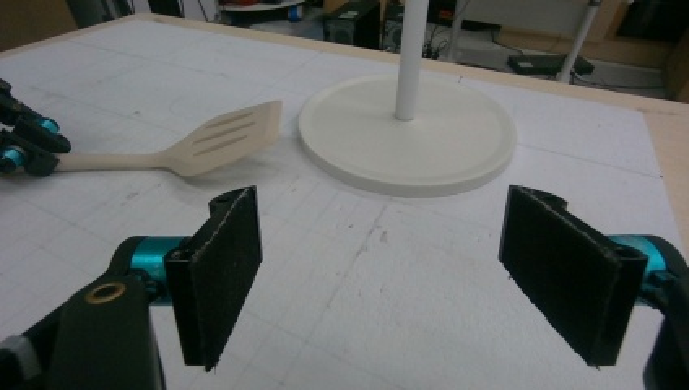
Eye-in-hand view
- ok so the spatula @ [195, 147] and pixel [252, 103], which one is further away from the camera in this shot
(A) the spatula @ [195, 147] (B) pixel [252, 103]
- B
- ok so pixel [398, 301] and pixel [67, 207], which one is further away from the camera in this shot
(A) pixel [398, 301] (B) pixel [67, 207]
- B
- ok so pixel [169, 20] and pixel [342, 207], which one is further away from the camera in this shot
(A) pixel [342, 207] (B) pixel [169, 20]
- B
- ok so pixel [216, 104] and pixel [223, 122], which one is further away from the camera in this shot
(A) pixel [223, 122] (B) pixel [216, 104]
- B
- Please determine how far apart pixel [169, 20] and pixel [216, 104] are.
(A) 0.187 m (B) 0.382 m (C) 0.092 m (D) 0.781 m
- B
